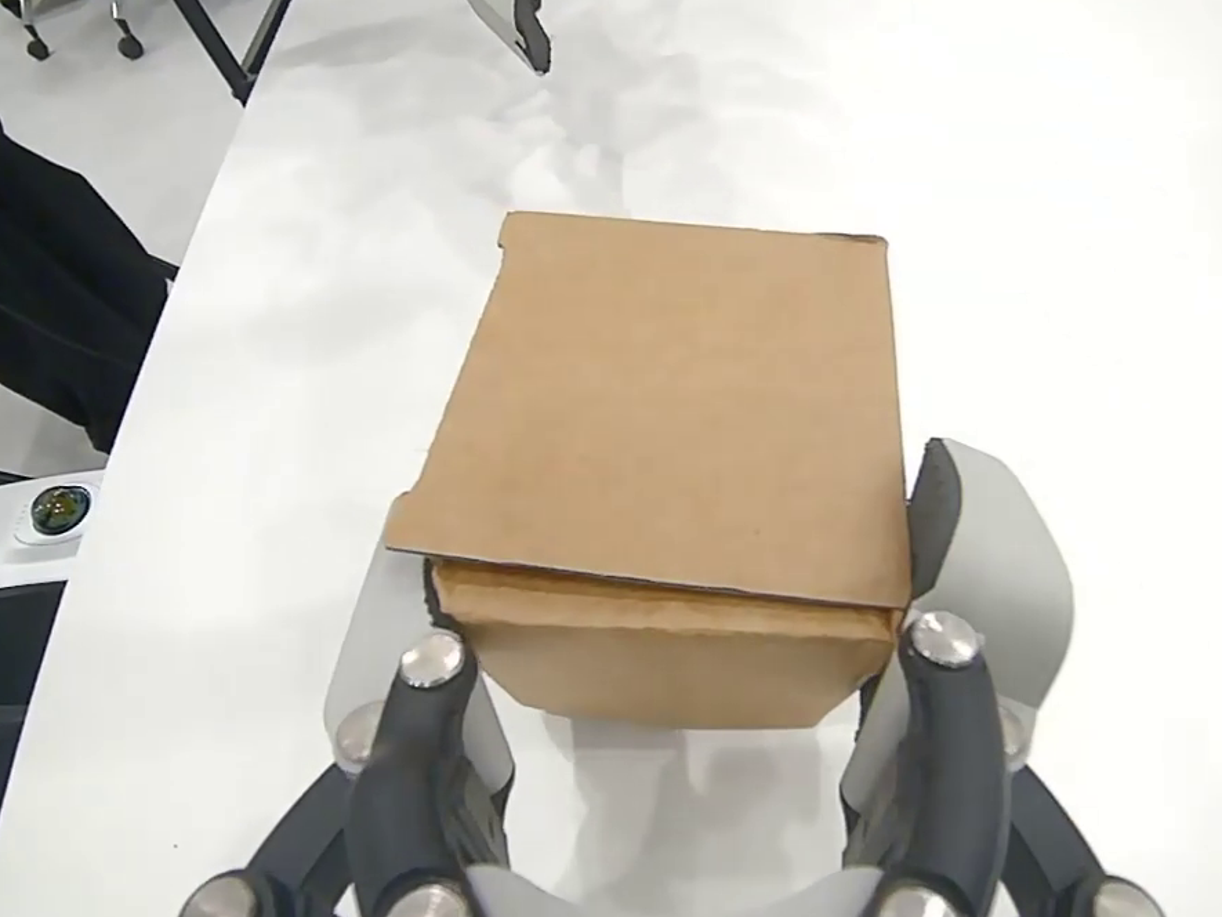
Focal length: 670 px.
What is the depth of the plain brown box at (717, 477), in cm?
10.3
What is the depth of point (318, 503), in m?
0.23
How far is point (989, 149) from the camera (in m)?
0.28
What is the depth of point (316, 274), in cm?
28.7
